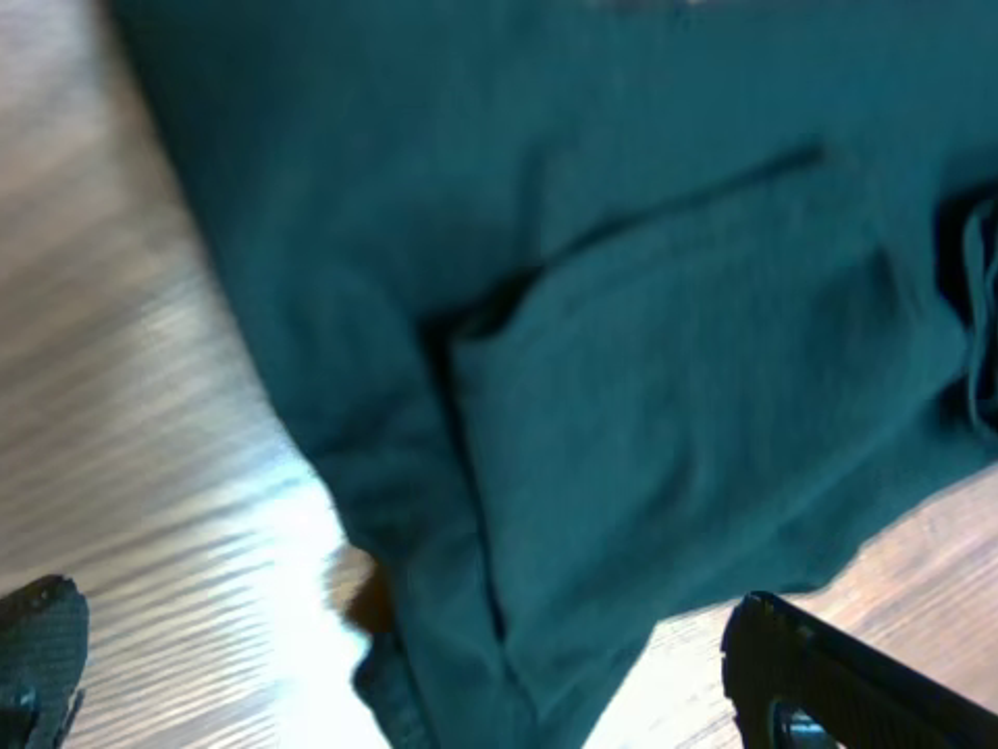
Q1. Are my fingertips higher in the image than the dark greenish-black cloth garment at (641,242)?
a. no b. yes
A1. a.

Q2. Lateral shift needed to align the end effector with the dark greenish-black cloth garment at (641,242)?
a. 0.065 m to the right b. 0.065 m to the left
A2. a.

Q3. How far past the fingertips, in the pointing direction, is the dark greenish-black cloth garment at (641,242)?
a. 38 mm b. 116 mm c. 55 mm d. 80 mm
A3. b.

